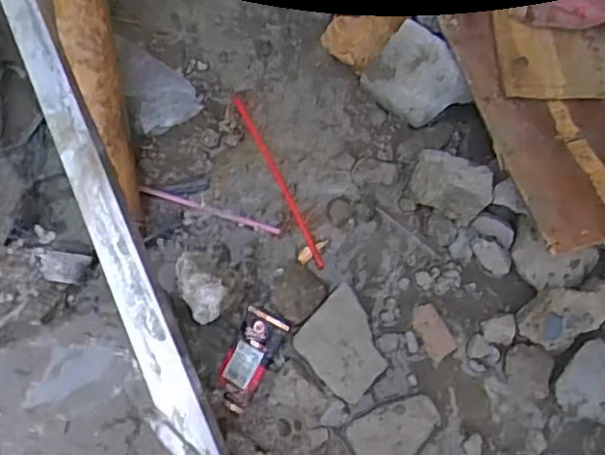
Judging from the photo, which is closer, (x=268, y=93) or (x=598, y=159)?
(x=598, y=159)

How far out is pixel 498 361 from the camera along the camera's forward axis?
0.689 metres

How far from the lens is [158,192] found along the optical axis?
2.517 feet

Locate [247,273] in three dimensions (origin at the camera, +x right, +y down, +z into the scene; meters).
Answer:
(-0.067, 0.056, 0.743)

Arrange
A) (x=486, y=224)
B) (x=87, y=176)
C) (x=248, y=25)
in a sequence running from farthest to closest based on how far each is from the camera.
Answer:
(x=248, y=25) > (x=486, y=224) > (x=87, y=176)

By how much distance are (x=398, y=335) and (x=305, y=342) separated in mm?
109

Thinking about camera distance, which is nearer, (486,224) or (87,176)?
(87,176)

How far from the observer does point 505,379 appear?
68.1 cm

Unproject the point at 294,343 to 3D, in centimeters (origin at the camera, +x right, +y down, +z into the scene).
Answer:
(-0.9, 13.1, 68.8)

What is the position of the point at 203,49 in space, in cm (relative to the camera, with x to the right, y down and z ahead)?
(-13.7, -24.7, 84.7)

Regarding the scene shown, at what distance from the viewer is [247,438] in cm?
66.8

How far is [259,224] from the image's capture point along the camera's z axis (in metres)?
0.760

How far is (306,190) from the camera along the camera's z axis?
0.763 m

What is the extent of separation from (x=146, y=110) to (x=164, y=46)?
112 mm

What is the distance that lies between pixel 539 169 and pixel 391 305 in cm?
22.2

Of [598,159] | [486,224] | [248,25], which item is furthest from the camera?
[248,25]

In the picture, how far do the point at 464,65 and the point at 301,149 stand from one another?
8.76 inches

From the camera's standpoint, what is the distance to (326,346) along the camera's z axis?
677 mm

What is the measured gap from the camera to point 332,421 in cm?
66.7

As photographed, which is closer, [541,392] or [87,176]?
[87,176]

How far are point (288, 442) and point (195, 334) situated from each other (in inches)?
6.48

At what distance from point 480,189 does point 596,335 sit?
213 mm

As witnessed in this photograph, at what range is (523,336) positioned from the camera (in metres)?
0.698
